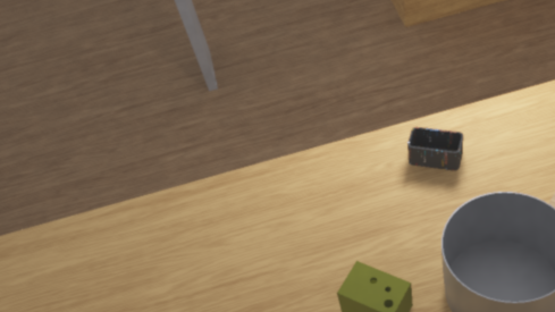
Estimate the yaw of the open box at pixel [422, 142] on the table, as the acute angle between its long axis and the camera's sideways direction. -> 19°.
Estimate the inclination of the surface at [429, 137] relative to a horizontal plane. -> 90°.
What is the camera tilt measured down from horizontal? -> 47°.
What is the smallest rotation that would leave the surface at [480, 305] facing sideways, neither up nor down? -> 2°.
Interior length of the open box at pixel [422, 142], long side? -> 3in.
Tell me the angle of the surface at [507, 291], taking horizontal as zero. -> 0°.
